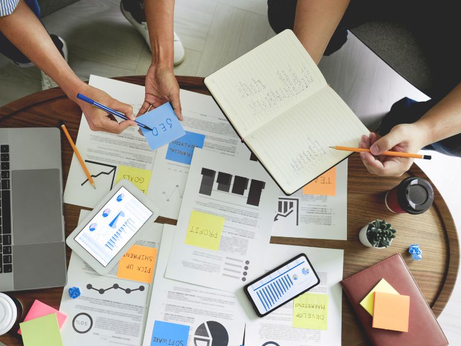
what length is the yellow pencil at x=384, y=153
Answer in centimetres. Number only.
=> 19.9
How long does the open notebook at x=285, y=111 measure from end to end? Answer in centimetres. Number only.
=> 28.1
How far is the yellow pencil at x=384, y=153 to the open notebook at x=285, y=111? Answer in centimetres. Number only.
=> 20.9
